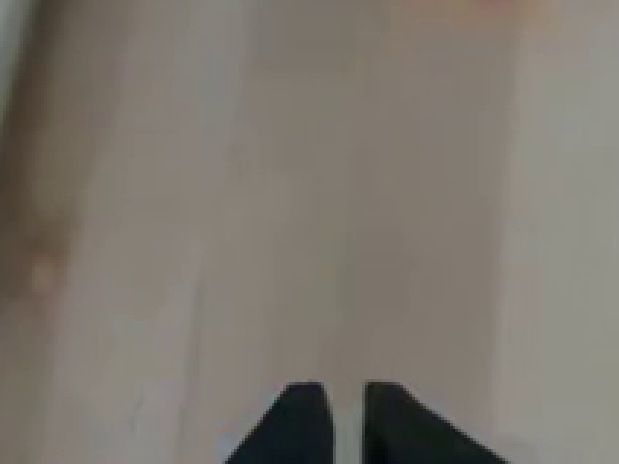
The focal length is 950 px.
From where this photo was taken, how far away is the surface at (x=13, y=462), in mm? About 299 mm.
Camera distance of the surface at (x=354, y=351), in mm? About 292 mm.
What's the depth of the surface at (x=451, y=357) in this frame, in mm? About 285 mm.
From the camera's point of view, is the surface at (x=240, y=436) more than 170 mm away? Yes.
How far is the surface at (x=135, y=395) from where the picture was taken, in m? About 0.300 m.
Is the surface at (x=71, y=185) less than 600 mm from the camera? Yes.
